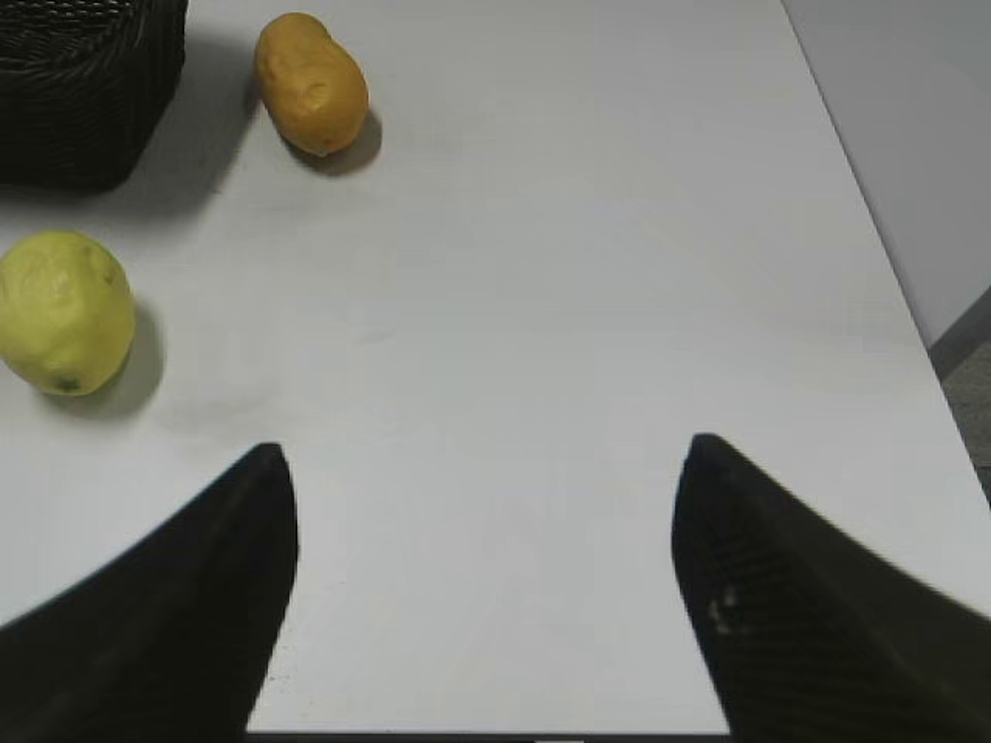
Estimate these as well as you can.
Input: What's the distance from my viewpoint to the basket at x=90, y=68?
A: 413 mm
B: 262 mm
Output: A
Input: In the wrist camera image, what side-to-side and up-down translation aligns the tool tip with the basket at x=90, y=68?
A: 209 mm to the right / 37 mm up
B: 209 mm to the left / 37 mm down
C: 209 mm to the left / 37 mm up
D: 209 mm to the right / 37 mm down
Output: C
